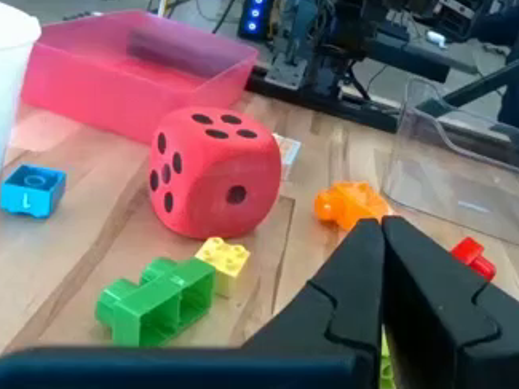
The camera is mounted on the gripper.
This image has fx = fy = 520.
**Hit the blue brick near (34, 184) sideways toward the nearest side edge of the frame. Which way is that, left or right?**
left

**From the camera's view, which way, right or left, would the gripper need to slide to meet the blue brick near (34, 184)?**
left

